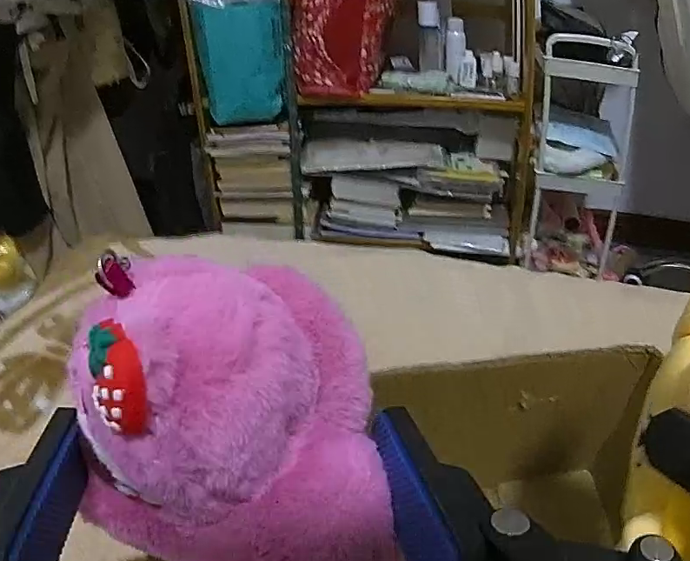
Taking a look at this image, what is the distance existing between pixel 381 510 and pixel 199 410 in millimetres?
42

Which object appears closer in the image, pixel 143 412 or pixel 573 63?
pixel 143 412

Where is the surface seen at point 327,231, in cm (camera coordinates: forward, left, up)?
(118.1, 3.8, 10.7)

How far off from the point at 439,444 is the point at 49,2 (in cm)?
92.4

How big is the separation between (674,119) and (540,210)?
46.5 centimetres

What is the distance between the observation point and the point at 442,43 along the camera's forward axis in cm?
103.0

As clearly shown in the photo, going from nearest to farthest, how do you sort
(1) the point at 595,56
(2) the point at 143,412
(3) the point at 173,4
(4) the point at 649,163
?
(2) the point at 143,412 < (1) the point at 595,56 < (3) the point at 173,4 < (4) the point at 649,163

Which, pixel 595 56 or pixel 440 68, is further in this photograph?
pixel 440 68

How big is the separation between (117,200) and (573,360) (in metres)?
1.030

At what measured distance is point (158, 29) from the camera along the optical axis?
1.077 metres

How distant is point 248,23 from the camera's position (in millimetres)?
894

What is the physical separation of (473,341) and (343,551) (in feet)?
1.151

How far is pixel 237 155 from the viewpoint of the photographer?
1.068m

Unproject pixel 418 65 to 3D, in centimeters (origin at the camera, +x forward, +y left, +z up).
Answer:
(108.1, -17.2, 45.3)

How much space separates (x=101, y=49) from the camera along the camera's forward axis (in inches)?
36.94

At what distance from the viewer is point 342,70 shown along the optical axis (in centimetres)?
99.0

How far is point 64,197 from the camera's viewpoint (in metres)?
1.025

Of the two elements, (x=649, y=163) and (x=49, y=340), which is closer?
(x=49, y=340)

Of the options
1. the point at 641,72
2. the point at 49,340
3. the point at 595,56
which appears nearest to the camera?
the point at 49,340

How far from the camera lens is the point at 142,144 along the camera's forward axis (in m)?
1.098

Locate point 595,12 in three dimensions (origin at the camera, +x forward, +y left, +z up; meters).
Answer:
(1.062, -0.628, 0.614)

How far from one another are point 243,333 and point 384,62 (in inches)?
43.80

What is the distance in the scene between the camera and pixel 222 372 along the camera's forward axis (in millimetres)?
89
